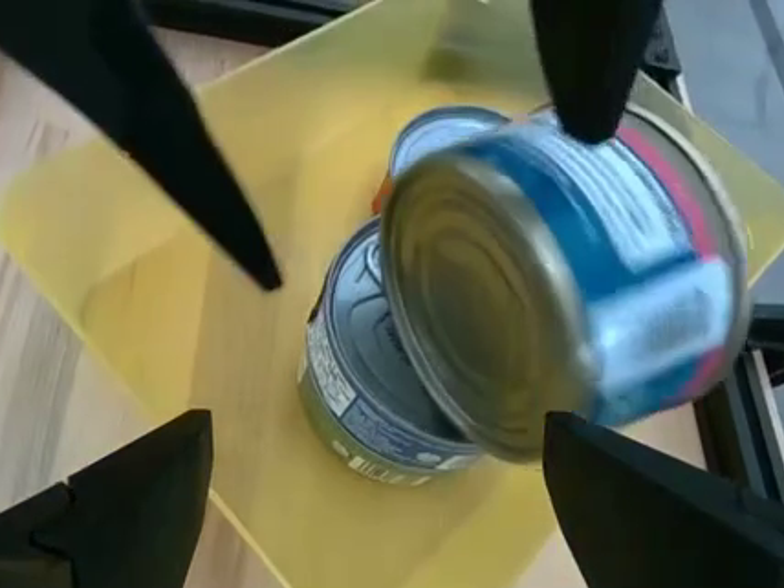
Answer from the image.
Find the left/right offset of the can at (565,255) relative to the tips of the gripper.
right 0.035 m
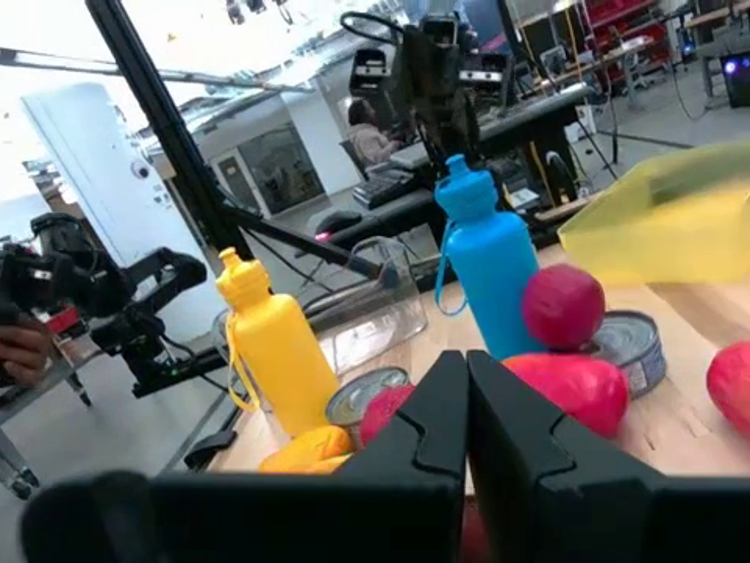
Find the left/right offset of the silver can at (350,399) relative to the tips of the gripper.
left 0.074 m
